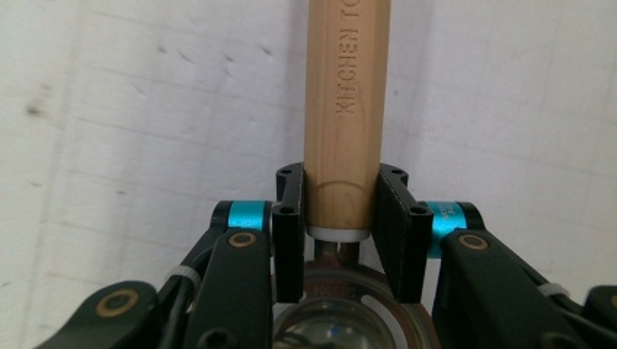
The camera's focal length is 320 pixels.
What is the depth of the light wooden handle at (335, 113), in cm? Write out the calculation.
Real size ≈ 1.9 cm
Edges: (306, 112), (382, 115)
Size in pixels = √((382 - 306)² + (115 - 112)²) = 76 px
Depth = focal length · real size / size in pixels = 320 · 1.9 / 76 = 8.0 cm
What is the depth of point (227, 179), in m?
0.117
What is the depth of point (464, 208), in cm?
7.4
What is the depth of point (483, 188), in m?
0.119
